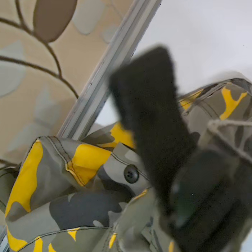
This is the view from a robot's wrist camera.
**between the spot at pixel x=2, y=118 and the aluminium rail at x=114, y=51 which is further from camera
Tell me briefly.**
The more distant is the aluminium rail at x=114, y=51.

**between the spot at pixel x=102, y=157 and the spot at pixel x=37, y=131 which is further from camera
Tell me briefly.**
The more distant is the spot at pixel x=37, y=131.

**between the spot at pixel x=123, y=23 and the spot at pixel x=19, y=42 which is further from camera
Tell me briefly.**
The more distant is the spot at pixel x=123, y=23.

**Q: distance between the spot at pixel x=199, y=0 and the aluminium rail at x=114, y=51, in centimeters? Tell me briefly.**
I get 17.1 cm.

